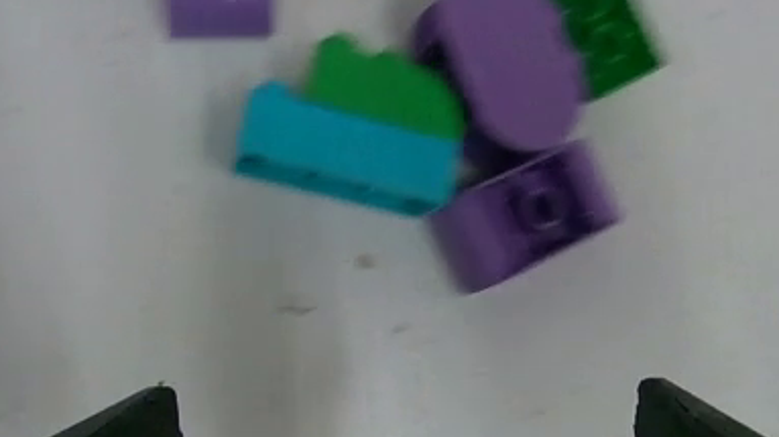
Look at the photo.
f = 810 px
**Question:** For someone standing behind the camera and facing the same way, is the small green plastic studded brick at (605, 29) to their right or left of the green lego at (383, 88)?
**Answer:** Right

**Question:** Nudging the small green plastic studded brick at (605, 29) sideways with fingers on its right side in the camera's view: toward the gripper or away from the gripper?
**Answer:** Toward the gripper

